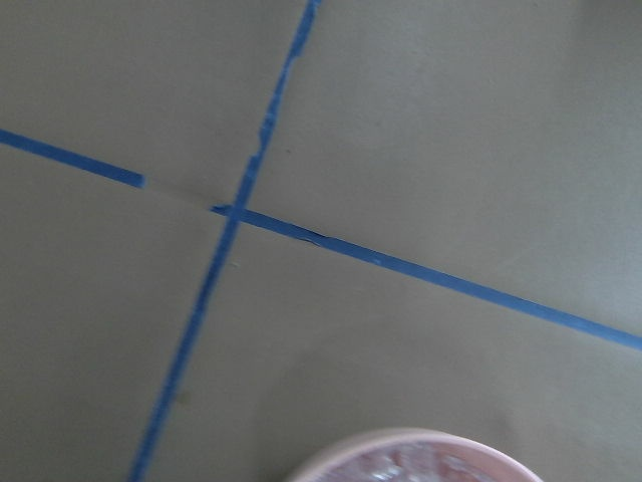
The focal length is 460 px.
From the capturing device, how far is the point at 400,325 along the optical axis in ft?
1.154

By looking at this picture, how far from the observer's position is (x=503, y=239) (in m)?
0.365

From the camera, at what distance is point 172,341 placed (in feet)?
1.106

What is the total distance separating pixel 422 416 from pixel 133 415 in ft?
0.689

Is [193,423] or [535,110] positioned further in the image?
[535,110]

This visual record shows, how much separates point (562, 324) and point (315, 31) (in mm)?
302

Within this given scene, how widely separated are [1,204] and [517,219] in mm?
389

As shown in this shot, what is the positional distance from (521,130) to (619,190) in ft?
0.311

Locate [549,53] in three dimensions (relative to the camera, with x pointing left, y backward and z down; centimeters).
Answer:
(-18.8, -38.3, -15.4)

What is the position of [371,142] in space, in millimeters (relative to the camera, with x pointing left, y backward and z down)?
(-39, -363, -76)

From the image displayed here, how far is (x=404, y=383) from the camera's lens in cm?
34.7

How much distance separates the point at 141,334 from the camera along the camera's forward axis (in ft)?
1.103

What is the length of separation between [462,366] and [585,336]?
0.102 m

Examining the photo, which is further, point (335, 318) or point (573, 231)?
point (573, 231)

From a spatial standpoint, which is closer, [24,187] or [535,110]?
[24,187]

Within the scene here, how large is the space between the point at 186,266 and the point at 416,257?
17.4 cm

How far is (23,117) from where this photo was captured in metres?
0.343

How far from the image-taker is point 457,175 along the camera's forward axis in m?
0.366

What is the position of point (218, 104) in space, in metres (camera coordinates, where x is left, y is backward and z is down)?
(0.080, -0.356, -0.103)

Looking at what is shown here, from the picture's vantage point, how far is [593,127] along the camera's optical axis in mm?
380

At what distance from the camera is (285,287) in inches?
13.66
